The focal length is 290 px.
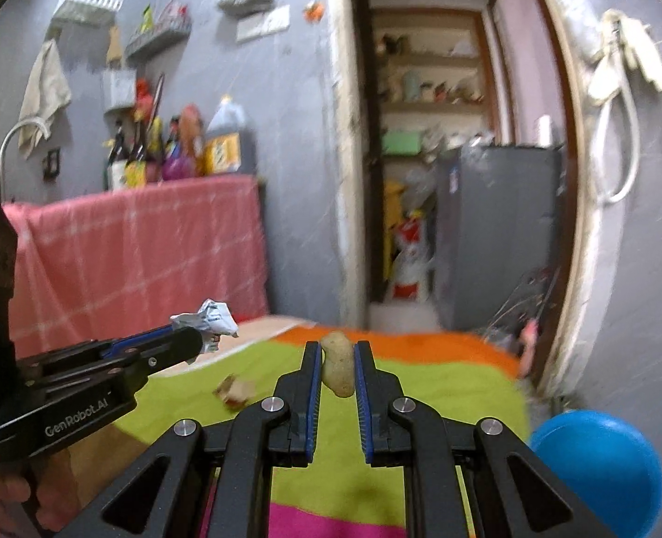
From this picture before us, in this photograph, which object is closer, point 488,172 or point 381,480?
point 381,480

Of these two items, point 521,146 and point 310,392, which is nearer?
point 310,392

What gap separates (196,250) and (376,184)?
1.183 meters

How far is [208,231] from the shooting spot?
529mm

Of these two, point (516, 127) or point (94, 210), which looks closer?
point (94, 210)

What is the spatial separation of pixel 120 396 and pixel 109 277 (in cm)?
32.9

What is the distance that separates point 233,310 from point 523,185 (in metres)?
1.088

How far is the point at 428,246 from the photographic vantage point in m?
1.606

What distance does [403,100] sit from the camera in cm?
167.9

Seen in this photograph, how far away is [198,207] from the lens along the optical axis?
0.495 metres

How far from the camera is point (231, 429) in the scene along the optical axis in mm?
63

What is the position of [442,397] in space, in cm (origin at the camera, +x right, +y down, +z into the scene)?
(11.4, 13.0, 25.3)

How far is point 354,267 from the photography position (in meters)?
0.789

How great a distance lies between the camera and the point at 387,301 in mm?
1667

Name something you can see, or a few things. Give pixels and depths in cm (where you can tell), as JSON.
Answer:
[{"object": "tabletop", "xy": [429, 375], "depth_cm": 29.3}, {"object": "blue bin", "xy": [601, 468]}, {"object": "tan scrap", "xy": [338, 370], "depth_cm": 10.7}]

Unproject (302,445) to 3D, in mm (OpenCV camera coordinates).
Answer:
(-7, 45, 62)

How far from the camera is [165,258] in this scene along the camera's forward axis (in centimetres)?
42.3

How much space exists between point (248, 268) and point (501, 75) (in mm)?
1958
